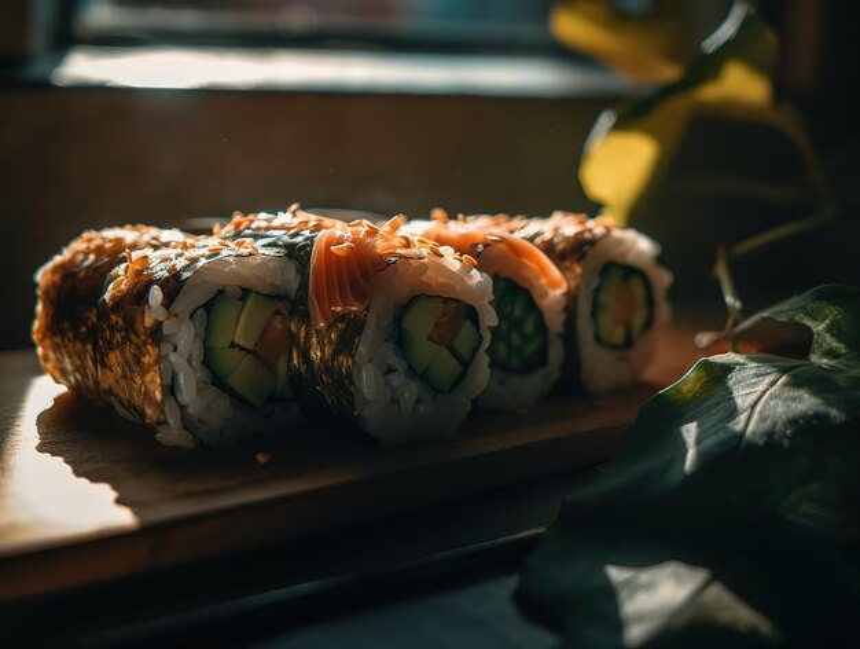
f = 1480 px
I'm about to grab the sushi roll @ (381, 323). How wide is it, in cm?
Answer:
4.7 cm
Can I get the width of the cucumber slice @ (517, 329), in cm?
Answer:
1.3 cm
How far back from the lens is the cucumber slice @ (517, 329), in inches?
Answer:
14.2 in
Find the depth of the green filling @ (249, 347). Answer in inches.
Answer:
12.9 in
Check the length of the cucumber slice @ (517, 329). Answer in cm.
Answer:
2.3 cm
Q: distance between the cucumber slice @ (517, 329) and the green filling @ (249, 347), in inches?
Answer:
2.7 in
